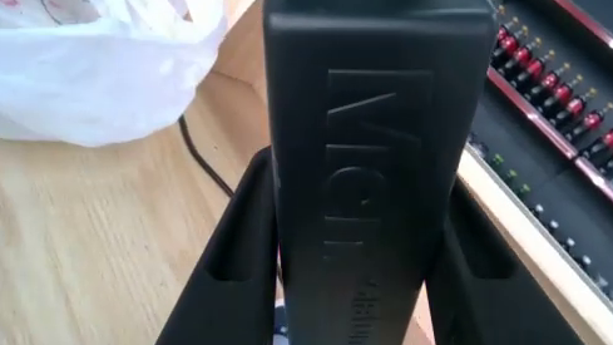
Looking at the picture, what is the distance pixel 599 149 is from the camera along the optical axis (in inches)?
79.53

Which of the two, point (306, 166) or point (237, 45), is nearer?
point (306, 166)

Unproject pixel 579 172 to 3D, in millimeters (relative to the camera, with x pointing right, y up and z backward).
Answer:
(1420, 1, -2092)

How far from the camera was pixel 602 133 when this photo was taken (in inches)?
79.63

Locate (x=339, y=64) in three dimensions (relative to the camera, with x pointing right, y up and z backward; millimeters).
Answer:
(5, 16, -60)

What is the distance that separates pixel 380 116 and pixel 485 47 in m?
0.018

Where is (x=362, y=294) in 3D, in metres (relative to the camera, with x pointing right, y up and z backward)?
(0.014, -0.030, -0.100)

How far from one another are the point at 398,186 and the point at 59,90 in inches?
8.70

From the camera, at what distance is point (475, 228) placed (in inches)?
3.61

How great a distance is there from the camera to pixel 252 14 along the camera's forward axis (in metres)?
0.514

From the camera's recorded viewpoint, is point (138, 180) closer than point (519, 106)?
Yes

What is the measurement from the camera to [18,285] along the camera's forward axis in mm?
194

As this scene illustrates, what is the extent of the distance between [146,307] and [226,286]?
184 mm

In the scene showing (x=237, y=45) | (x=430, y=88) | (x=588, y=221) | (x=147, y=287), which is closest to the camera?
(x=430, y=88)

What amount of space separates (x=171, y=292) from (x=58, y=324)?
0.220ft

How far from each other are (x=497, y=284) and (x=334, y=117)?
0.044 m

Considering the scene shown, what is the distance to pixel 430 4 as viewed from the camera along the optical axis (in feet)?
0.190

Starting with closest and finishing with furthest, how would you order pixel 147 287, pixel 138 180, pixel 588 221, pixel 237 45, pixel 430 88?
pixel 430 88
pixel 147 287
pixel 138 180
pixel 237 45
pixel 588 221

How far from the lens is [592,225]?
6.797 feet

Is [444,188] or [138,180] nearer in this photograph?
[444,188]

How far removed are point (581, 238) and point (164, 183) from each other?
2.362 metres

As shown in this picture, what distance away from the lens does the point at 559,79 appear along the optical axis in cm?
209.3

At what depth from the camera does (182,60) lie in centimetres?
30.5
